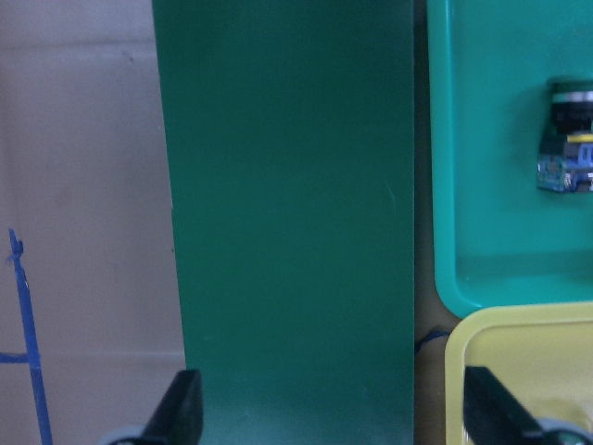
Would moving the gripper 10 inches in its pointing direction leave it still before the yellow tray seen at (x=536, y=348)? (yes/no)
no
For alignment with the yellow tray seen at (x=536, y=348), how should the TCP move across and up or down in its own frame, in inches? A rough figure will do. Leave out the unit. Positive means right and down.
+7, +2
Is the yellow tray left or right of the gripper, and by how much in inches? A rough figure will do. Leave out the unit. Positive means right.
+7
